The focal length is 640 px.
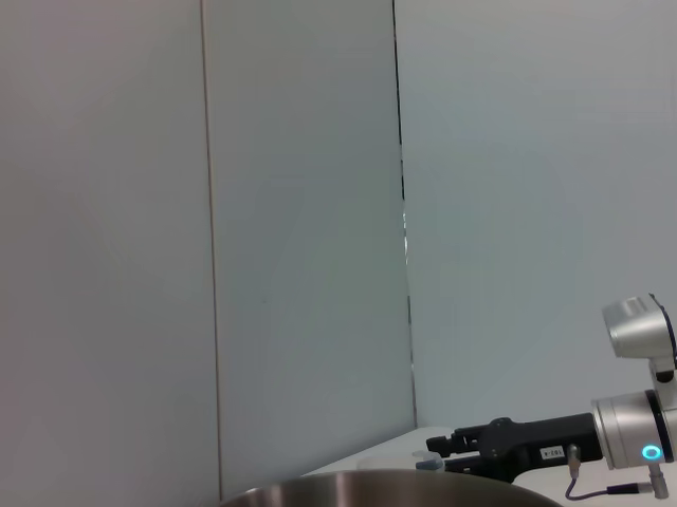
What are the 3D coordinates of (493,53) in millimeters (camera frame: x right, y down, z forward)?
(230, -289, 922)

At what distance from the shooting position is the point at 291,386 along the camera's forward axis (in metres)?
0.773

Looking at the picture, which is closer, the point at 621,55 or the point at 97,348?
the point at 97,348

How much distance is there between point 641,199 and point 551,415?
300 mm

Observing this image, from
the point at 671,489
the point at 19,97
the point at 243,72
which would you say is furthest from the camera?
the point at 243,72

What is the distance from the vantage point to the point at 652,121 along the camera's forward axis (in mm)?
785

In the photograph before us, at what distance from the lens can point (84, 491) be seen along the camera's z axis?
557mm

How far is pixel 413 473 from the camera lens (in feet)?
1.474

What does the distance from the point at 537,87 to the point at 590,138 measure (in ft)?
0.347

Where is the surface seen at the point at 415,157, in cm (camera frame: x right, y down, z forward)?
(13.0, -15.3, 100.1)

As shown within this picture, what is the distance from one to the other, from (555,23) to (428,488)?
2.201 feet

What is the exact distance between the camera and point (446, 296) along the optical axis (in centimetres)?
95.9

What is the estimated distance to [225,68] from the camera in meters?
0.726

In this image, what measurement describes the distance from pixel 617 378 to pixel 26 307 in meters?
0.669

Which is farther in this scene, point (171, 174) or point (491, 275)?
point (491, 275)

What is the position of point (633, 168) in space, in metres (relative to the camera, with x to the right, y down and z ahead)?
(0.370, -0.108, 0.798)

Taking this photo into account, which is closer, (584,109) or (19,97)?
(19,97)

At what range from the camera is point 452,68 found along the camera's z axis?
0.964 m

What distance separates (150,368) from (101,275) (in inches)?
4.03

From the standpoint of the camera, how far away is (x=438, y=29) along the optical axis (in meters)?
0.981

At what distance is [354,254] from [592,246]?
30.8cm

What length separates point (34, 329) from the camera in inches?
20.93

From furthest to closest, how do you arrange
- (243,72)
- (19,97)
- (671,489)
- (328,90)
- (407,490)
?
(328,90) → (243,72) → (671,489) → (19,97) → (407,490)
